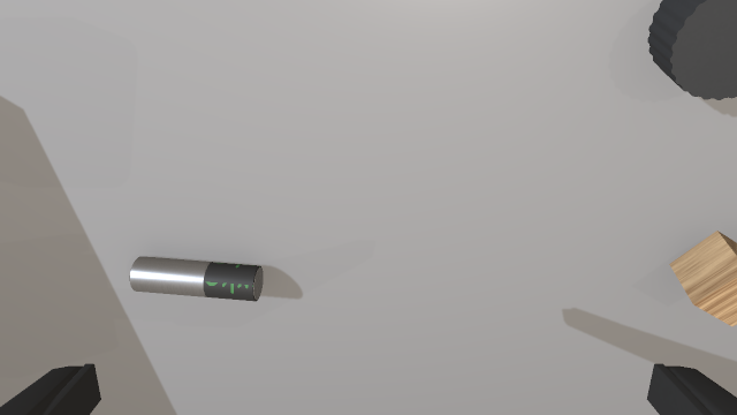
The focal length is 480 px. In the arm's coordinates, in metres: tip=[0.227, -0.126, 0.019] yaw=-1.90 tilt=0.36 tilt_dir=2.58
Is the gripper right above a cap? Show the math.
Cap: at (697, 45)
Where the gripper would land: (396, 120)
Gap right in the image: about 0.073 m
Gap up in the image: about 0.031 m
Image right, in the arm's axes = (cos(yaw), sin(yaw)) = (cos(-1.90), sin(-1.90)) = (-0.323, -0.946)
Image up, in the arm's axes = (-sin(yaw), cos(yaw)) = (0.946, -0.323)
Move = gap right * image right + gap up * image up = 0.073 * (-0.323, -0.946) + 0.031 * (0.946, -0.323) = (0.006, -0.079) m
Goal = tip + move = (0.227, -0.126) + (0.006, -0.079) = (0.233, -0.205) m
Distance to move = sqrt(0.006^2 + (-0.079)^2) = 0.079 m
Lined up (within 0.02 m)? 0.079 >= 0.02, so no
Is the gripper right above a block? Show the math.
Block: at (711, 276)
Where the gripper would land: (396, 120)
Gap right in the image: about 0.108 m
Gap up in the image: about -0.045 m
Image right, in the arm's axes = (cos(yaw), sin(yaw)) = (cos(-1.90), sin(-1.90)) = (-0.323, -0.946)
Image up, in the arm's axes = (-sin(yaw), cos(yaw)) = (0.946, -0.323)
Move = gap right * image right + gap up * image up = 0.108 * (-0.323, -0.946) + (-0.045) * (0.946, -0.323) = (-0.077, -0.088) m
Goal = tip + move = (0.227, -0.126) + (-0.077, -0.088) = (0.150, -0.214) m
Distance to move = sqrt((-0.077)^2 + (-0.088)^2) = 0.117 m
Lined up (within 0.02 m)? 0.117 >= 0.02, so no
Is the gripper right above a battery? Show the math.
Battery: at (197, 278)
Where the gripper would land: (396, 120)
Gap right in the image: about -0.074 m
Gap up in the image: about -0.067 m
Image right, in the arm's axes = (cos(yaw), sin(yaw)) = (cos(-1.90), sin(-1.90)) = (-0.323, -0.946)
Image up, in the arm's axes = (-sin(yaw), cos(yaw)) = (0.946, -0.323)
Move = gap right * image right + gap up * image up = -0.074 * (-0.323, -0.946) + (-0.067) * (0.946, -0.323) = (-0.039, 0.092) m
Goal = tip + move = (0.227, -0.126) + (-0.039, 0.092) = (0.188, -0.034) m
Distance to move = sqrt((-0.039)^2 + 0.092^2) = 0.100 m
Lined up (within 0.02 m)? 0.100 >= 0.02, so no
